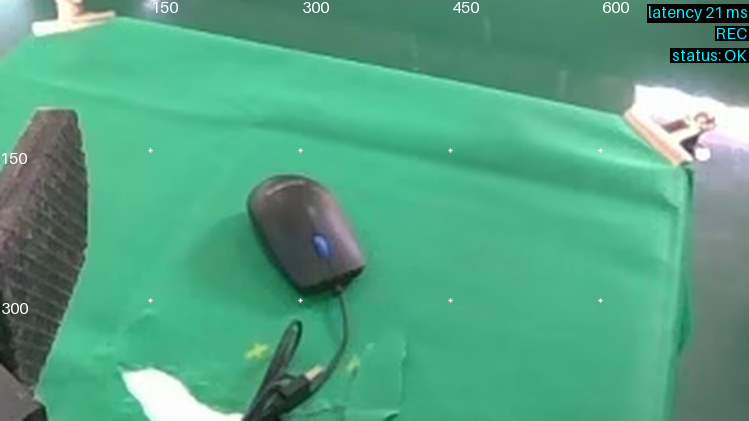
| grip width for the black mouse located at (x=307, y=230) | 6 centimeters. |
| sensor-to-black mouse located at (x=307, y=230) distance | 73 centimeters. |
